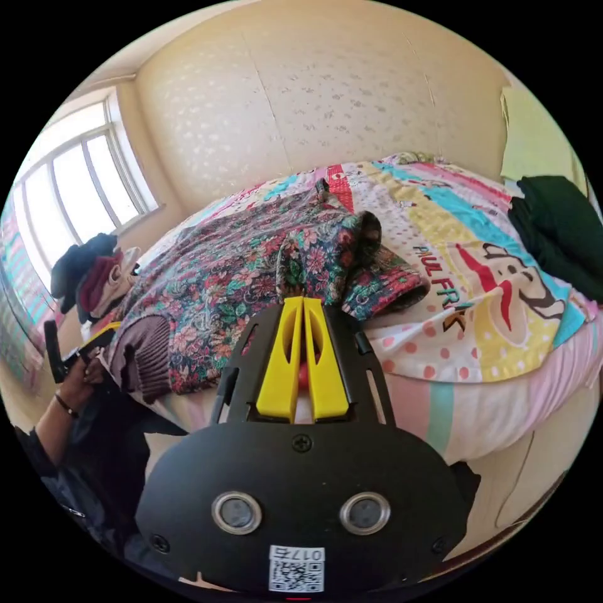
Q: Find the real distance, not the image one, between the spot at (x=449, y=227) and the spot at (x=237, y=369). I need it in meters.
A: 0.392
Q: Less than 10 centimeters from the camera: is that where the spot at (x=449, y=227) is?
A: no
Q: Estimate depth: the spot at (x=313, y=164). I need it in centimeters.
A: 123.2
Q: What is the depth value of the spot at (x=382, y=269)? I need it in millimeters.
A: 144
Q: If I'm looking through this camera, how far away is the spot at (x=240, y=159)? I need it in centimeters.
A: 124.2
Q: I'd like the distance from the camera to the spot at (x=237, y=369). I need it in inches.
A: 2.9
